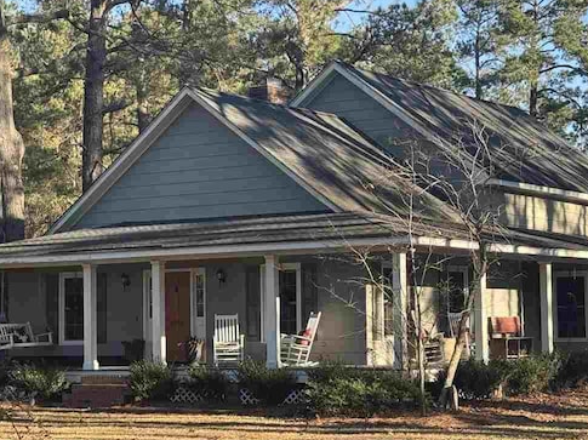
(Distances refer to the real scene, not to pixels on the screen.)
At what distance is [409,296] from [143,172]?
6.98m

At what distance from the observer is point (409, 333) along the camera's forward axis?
1926 cm

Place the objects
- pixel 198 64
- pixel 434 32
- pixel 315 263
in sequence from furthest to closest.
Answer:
pixel 434 32, pixel 198 64, pixel 315 263

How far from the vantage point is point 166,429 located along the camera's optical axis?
54.1 feet

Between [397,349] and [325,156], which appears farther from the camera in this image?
[325,156]

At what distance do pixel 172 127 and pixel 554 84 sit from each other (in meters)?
34.7

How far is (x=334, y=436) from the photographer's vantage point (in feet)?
49.7

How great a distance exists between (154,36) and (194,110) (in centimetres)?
975

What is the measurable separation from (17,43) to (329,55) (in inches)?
411

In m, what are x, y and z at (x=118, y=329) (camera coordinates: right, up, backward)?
(-3.67, -2.28, -24.30)

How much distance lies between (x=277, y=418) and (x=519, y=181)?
1018cm

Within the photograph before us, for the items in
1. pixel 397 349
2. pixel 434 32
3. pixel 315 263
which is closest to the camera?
pixel 397 349

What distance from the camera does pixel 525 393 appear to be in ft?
65.9

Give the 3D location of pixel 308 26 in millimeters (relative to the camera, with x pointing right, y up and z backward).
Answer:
(479, 6362, -38229)

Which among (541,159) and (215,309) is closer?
(215,309)

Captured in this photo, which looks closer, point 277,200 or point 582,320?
point 277,200

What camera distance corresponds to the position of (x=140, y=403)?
20226mm

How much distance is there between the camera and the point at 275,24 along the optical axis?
37.8m

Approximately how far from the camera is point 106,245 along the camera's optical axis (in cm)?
2130

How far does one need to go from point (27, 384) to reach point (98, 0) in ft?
52.2

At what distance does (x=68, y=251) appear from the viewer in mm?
21165

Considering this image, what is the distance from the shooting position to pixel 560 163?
29.7m

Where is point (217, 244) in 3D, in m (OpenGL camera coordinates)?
(-1.27, -0.40, -19.37)
